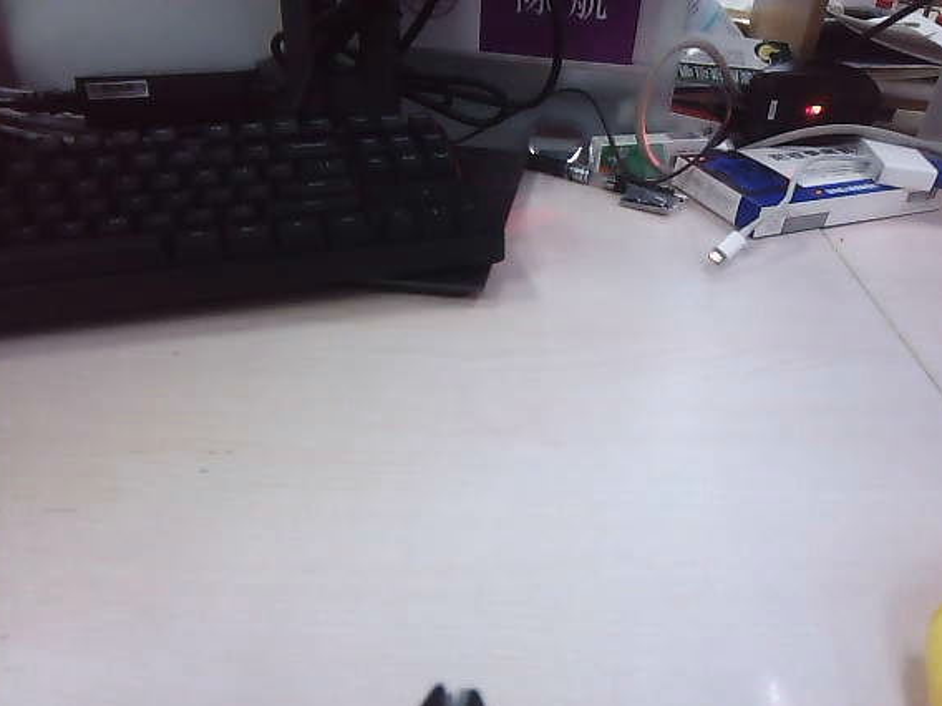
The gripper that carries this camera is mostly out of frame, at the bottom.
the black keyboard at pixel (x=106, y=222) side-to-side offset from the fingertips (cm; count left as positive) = +19
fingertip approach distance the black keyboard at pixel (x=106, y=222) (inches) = 11
